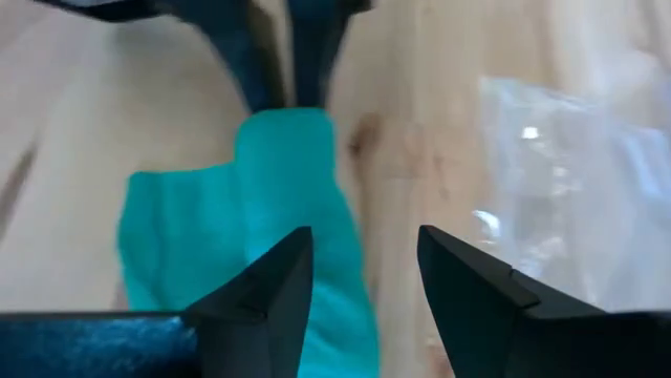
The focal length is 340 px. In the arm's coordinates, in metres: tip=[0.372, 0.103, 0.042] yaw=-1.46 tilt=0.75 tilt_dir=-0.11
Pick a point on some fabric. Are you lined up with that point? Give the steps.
Fabric: at (206, 216)
Spot straight below the gripper: (335, 265)
Gap right in the image: about -0.058 m
Gap up in the image: about 0.019 m
Image right, in the arm's axes = (cos(yaw), sin(yaw)) = (cos(-1.46), sin(-1.46)) = (0.111, -0.994)
Image up, in the arm's axes = (-sin(yaw), cos(yaw)) = (0.994, 0.111)
Move = gap right * image right + gap up * image up = -0.058 * (0.111, -0.994) + 0.019 * (0.994, 0.111) = (0.012, 0.060) m
Goal = tip + move = (0.372, 0.103) + (0.012, 0.060) = (0.384, 0.163) m
Length of the move = sqrt(0.012^2 + 0.060^2) = 0.061 m
Lined up (within 0.02 m)? 0.061 >= 0.02, so no
